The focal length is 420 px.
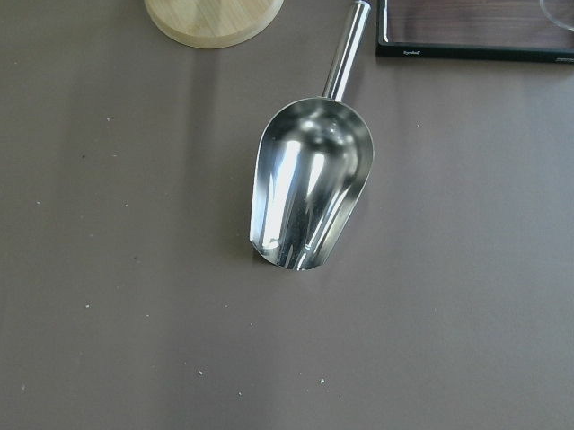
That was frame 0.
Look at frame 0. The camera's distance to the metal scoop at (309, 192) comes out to 363 mm.
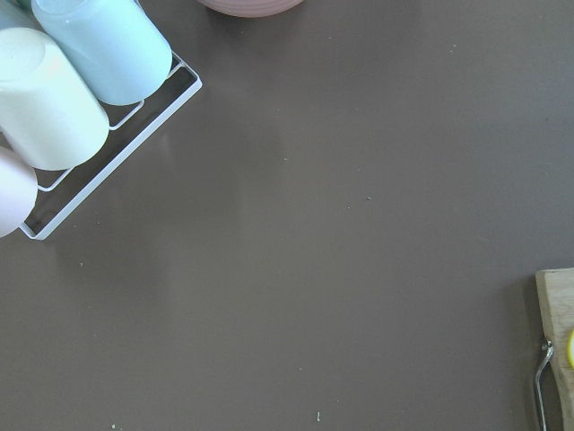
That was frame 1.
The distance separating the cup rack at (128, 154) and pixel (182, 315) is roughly 168 mm.
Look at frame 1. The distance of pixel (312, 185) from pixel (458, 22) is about 231 mm.
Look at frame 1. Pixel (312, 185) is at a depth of 411 mm.
